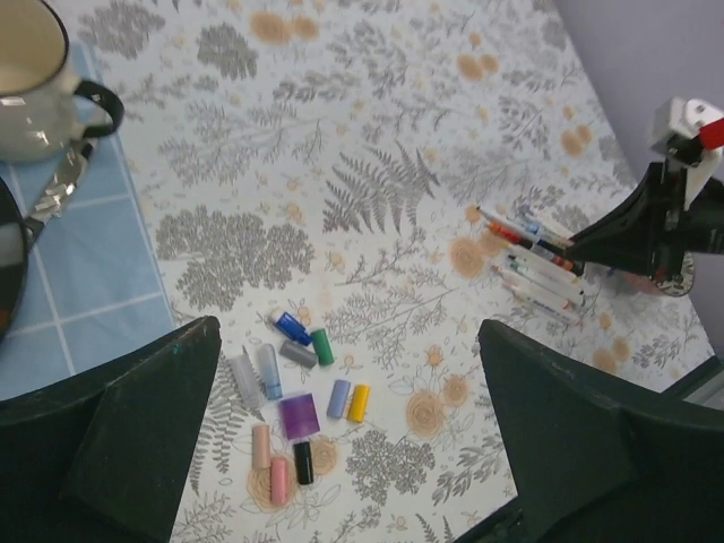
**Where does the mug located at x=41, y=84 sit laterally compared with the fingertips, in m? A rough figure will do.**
0.19 metres left.

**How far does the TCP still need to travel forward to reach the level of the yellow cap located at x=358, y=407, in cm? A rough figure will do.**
7 centimetres.

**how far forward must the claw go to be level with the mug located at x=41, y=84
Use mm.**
172 millimetres.

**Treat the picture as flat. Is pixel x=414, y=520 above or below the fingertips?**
Below.

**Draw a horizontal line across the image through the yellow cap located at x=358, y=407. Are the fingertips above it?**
Yes.

